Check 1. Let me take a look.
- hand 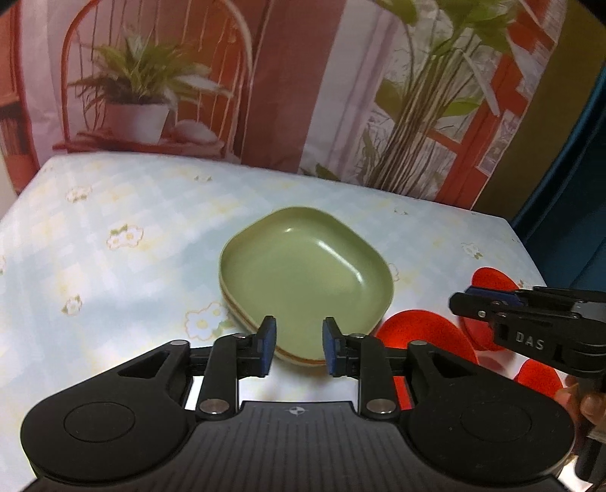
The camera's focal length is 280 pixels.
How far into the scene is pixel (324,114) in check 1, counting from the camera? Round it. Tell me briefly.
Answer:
Depth: 45 cm.
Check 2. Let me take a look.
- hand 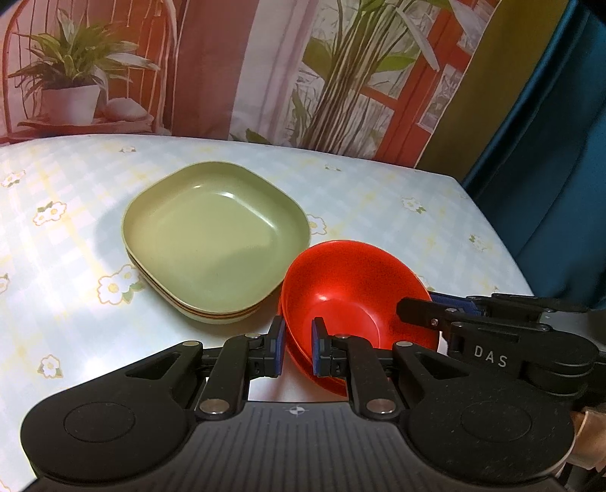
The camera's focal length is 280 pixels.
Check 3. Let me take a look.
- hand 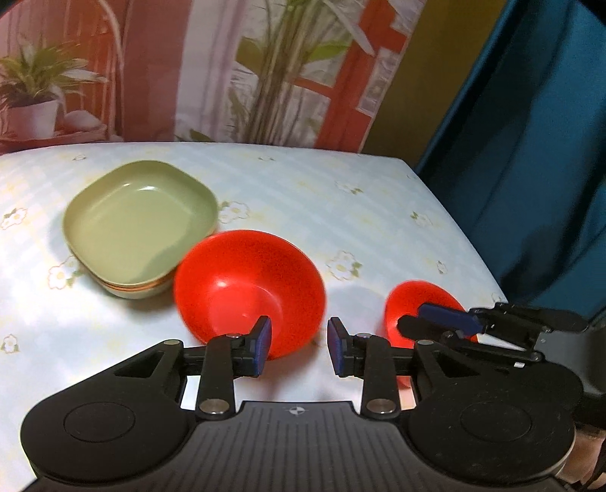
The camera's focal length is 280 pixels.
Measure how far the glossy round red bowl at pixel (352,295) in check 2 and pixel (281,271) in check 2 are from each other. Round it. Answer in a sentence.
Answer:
It comes to 7 cm.
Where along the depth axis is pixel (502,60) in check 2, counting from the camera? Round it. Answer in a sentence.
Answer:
The camera is 38 cm from pixel (502,60) in check 2.
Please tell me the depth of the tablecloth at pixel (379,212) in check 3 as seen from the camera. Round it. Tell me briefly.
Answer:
43 cm.
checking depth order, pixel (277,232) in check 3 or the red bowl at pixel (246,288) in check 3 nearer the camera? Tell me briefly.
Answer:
Going with the red bowl at pixel (246,288) in check 3.
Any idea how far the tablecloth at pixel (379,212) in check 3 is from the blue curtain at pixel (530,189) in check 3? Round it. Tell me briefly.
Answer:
Roughly 27 cm in a straight line.
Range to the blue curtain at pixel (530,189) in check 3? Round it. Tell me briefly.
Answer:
Around 33 cm.
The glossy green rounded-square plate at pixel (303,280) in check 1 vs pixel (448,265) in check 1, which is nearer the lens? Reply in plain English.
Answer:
Should be the glossy green rounded-square plate at pixel (303,280) in check 1.
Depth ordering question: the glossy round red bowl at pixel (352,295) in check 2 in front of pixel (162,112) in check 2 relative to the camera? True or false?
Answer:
true
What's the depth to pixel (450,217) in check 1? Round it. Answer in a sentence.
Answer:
It's about 47 cm away.
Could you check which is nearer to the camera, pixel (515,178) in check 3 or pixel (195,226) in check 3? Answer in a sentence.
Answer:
The nearer one is pixel (195,226) in check 3.
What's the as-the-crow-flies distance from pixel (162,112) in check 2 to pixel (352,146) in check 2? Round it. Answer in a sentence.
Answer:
It comes to 37 cm.
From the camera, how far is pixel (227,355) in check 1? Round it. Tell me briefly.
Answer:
Around 9 cm.
